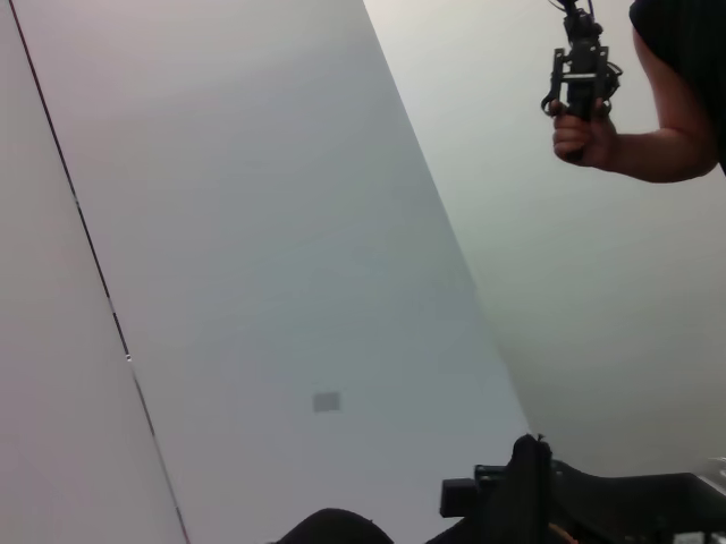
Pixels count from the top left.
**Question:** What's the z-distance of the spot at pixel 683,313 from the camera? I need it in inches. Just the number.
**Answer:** 56

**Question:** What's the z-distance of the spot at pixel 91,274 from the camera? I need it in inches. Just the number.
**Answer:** 30

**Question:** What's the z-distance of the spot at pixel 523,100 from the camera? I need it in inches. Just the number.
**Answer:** 61

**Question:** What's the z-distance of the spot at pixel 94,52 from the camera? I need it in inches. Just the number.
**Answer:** 33

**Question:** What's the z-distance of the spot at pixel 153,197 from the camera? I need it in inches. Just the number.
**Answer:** 32

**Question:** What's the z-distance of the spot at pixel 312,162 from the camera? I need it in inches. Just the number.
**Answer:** 32

